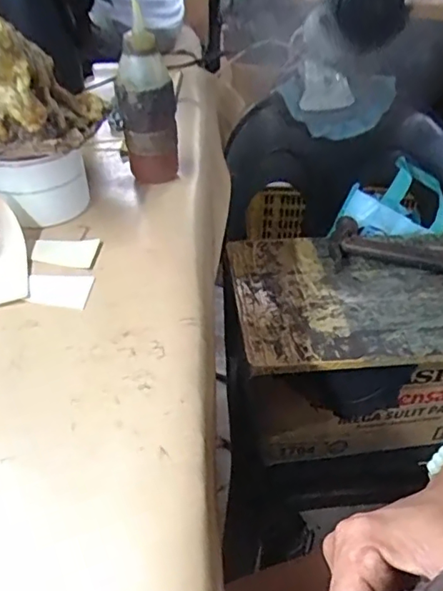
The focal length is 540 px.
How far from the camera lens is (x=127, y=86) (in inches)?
19.06

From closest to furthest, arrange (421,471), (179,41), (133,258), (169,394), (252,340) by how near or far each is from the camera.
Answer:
(169,394) < (133,258) < (252,340) < (421,471) < (179,41)

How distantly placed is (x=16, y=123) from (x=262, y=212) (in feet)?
1.436

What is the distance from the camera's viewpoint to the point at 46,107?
1.445 ft

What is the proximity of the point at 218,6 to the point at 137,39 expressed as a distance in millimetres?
2150

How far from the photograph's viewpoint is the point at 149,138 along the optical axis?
501mm

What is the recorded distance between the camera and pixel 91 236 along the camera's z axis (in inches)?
18.34

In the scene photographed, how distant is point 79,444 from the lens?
0.995 ft

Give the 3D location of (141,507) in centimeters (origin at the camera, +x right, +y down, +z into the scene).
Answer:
(-4.1, 10.8, 27.0)

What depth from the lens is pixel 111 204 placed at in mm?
504

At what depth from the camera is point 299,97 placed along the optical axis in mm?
820

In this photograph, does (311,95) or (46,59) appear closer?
(46,59)

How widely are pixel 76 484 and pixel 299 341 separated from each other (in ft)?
1.127

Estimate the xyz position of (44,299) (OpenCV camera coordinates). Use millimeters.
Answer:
(-130, 3, 405)

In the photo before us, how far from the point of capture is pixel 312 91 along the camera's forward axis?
0.819 m

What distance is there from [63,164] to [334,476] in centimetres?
52.8

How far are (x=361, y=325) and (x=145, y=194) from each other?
0.277m

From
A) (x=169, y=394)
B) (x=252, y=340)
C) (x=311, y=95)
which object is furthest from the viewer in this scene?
(x=311, y=95)

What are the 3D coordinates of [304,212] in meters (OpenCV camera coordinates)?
(0.127, -0.126, 0.824)

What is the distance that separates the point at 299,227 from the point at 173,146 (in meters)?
0.346

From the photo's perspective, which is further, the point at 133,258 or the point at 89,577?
the point at 133,258

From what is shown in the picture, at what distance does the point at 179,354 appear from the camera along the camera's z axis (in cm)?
35.2

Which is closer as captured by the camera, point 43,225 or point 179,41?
point 43,225
